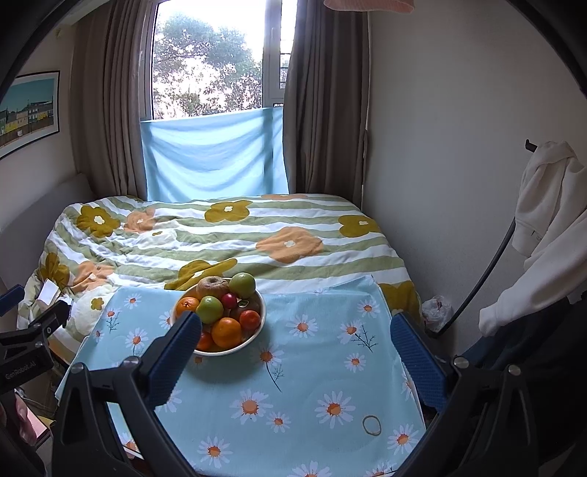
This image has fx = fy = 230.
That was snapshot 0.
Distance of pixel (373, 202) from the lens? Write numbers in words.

One hundred forty centimetres

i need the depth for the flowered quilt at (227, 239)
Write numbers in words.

One hundred three centimetres

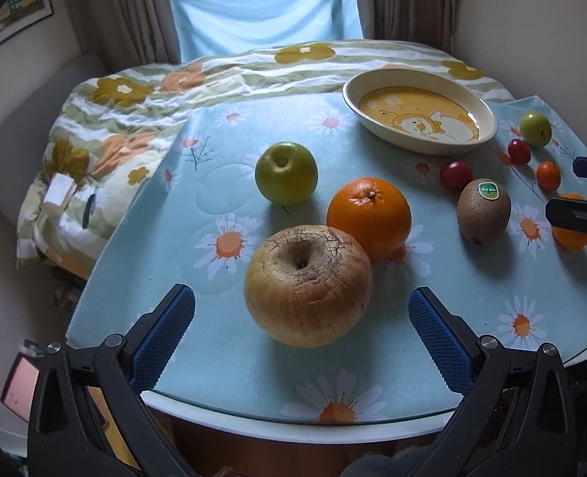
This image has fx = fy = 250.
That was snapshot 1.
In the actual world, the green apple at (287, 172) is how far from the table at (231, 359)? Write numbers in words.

Fourteen centimetres

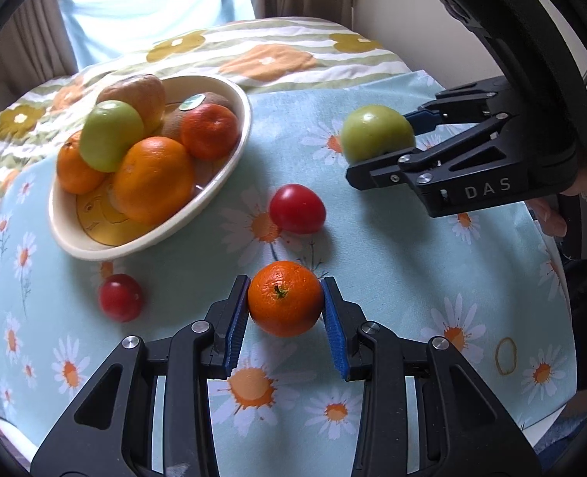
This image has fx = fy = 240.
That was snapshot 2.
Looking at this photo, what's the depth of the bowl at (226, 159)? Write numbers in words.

Fourteen centimetres

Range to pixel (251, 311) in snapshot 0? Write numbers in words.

Forty centimetres

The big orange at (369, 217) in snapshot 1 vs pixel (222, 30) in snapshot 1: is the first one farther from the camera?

No

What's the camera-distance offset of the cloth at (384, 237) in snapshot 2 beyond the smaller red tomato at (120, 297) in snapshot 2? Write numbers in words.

Five centimetres

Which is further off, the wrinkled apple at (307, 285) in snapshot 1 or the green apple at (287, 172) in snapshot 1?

The green apple

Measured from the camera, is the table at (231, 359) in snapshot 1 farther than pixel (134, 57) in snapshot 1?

No

